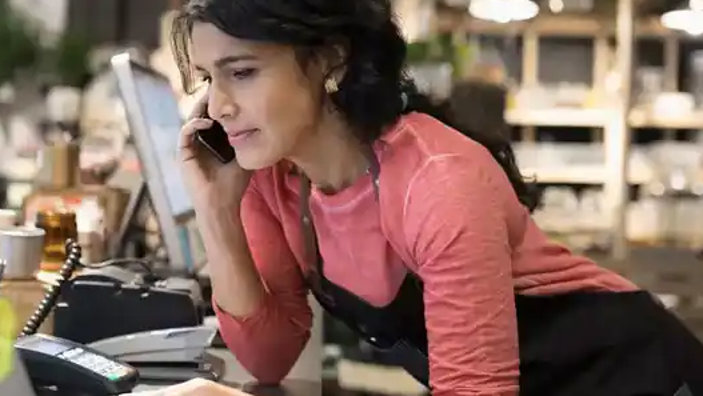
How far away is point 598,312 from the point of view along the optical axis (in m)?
1.24

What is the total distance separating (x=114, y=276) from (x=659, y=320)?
0.76 m

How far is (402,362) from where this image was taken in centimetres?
136

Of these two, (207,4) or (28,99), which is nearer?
(207,4)

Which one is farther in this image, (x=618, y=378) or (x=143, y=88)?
(x=143, y=88)

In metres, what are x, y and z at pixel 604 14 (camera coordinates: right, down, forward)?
(1.20, -0.87, 4.96)

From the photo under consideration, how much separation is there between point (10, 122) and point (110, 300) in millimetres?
4812

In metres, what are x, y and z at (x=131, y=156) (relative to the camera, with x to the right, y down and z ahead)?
(-0.73, -0.14, 3.45)

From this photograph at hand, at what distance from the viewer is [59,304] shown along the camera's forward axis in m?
1.48

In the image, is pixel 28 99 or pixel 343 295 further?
pixel 28 99

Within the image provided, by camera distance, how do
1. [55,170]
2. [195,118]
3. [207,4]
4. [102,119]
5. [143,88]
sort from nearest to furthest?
1. [207,4]
2. [195,118]
3. [143,88]
4. [55,170]
5. [102,119]

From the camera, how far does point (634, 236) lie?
4816mm

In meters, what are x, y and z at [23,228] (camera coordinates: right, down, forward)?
(-0.50, 0.05, 1.60)

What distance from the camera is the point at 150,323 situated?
1498 mm

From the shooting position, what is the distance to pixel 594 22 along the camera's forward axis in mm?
5068

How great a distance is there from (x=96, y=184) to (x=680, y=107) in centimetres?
333

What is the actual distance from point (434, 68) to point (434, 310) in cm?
338

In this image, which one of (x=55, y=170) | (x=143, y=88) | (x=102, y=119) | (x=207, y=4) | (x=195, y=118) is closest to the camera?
(x=207, y=4)

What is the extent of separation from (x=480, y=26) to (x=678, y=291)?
1537 millimetres

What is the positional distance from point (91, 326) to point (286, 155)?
1.47 ft

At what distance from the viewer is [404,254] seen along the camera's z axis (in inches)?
46.3

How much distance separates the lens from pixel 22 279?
5.04 ft

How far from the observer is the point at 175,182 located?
6.27 feet
